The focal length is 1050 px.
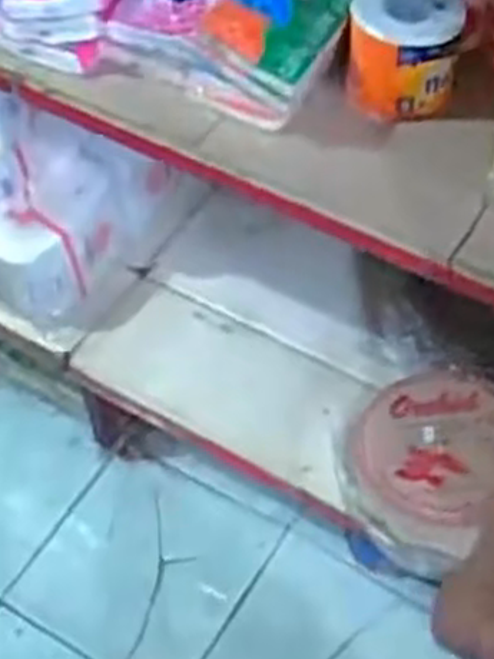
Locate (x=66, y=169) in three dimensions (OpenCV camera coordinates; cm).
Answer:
(-22.0, -19.5, 128.3)

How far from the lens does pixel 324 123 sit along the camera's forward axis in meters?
0.966

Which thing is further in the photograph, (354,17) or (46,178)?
(46,178)

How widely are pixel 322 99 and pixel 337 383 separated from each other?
438 mm

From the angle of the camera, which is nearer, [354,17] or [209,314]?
[354,17]

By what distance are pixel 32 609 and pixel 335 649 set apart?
413mm

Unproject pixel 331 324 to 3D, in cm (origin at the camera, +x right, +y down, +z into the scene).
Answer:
(10.7, -0.6, 132.0)

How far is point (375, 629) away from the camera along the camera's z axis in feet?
4.515

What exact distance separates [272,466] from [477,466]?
23.8 cm

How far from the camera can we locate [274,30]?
0.933 metres

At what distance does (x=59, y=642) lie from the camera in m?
1.394

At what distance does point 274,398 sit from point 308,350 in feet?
0.255

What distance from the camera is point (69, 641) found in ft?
4.578

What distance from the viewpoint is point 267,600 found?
1.409 meters

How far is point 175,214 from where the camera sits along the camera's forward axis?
1420 mm

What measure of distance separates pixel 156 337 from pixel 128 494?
0.908ft

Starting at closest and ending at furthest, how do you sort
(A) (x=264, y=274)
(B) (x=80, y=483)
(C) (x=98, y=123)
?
(C) (x=98, y=123), (A) (x=264, y=274), (B) (x=80, y=483)

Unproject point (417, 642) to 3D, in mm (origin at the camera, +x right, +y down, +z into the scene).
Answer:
(222, 408, 1357)

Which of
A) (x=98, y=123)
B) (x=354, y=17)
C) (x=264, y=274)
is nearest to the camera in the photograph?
(x=354, y=17)

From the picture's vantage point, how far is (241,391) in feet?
4.277

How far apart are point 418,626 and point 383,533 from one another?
29.1 cm

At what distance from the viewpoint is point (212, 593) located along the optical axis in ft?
4.670

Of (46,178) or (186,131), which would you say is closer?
(186,131)
